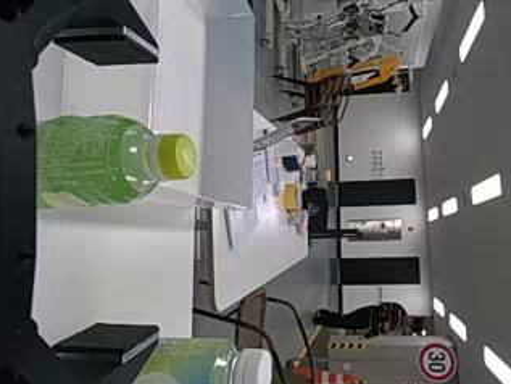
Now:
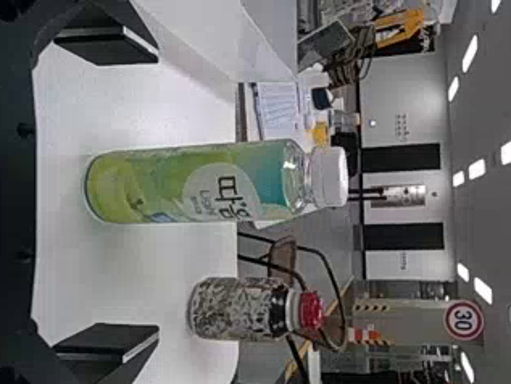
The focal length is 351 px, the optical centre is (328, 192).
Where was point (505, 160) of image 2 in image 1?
[475, 200]
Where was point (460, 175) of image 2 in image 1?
[434, 210]
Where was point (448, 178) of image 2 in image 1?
[424, 213]
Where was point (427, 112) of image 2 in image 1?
[403, 148]
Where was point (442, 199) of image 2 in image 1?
[418, 234]
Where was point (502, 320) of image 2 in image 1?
[475, 360]
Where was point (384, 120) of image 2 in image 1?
[361, 155]
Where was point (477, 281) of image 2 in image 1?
[452, 317]
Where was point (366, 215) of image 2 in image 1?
[343, 249]
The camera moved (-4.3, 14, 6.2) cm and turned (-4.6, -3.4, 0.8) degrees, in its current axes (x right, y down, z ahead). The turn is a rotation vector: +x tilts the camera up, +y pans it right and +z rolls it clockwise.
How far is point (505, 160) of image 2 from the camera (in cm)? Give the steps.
Match in image 1: (475, 200)
Lens distortion: small
Without the rotation = (475, 200) rotated by (4.6, 3.4, -0.8) degrees = (500, 169)
Parallax in y = 169 − 160 = 9 px, too small to triangulate
Depth ≈ 517.1 cm
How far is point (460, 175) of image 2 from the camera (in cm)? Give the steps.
Match in image 1: (434, 210)
Lens distortion: small
Without the rotation = (434, 210) rotated by (4.6, 3.4, -0.8) degrees = (457, 180)
Parallax in y = 180 − 175 = 5 px, too small to triangulate
Depth ≈ 797.2 cm
